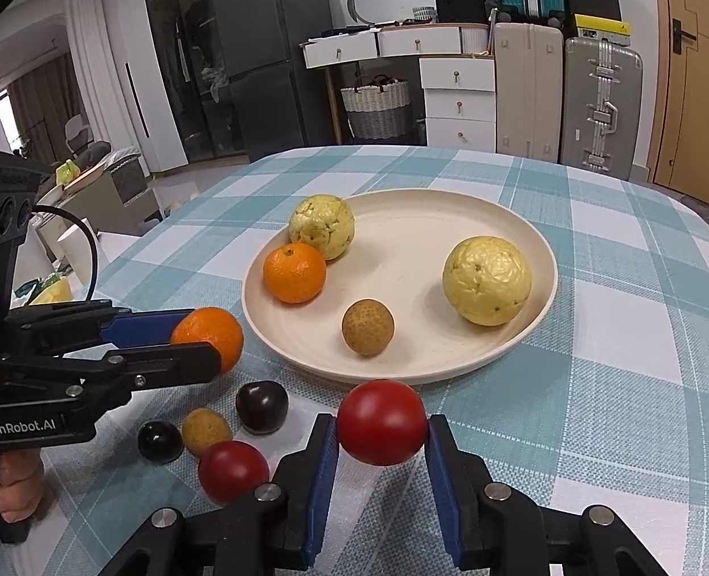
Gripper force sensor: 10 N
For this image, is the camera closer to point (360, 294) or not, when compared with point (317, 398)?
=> no
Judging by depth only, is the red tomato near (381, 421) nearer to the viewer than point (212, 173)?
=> yes
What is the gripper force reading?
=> The gripper force reading is 10 N.
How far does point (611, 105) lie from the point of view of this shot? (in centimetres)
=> about 106.8 cm
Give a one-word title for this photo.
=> Sorting
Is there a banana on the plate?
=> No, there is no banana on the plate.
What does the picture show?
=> Two black grippers hold a red and an orange round item beside a pale plate of fruit on a checked tablecloth.
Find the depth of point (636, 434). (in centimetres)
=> about 12.1 cm
